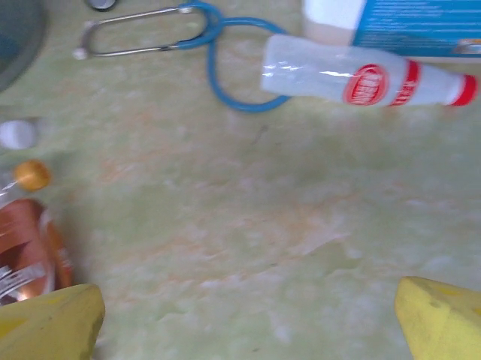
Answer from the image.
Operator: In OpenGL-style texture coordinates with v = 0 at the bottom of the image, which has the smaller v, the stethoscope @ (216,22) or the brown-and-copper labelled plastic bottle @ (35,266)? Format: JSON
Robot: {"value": "the brown-and-copper labelled plastic bottle"}
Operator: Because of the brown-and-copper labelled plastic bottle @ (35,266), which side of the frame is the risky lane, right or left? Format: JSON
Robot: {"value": "left"}
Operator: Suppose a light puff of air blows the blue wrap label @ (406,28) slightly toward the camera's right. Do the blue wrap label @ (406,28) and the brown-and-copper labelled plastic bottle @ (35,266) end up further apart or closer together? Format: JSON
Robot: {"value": "further apart"}
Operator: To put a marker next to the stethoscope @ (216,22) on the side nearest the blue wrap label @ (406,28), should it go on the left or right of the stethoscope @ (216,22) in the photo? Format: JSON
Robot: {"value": "right"}
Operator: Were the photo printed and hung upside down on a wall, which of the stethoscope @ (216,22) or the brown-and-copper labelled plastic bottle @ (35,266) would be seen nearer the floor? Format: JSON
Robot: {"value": "the stethoscope"}
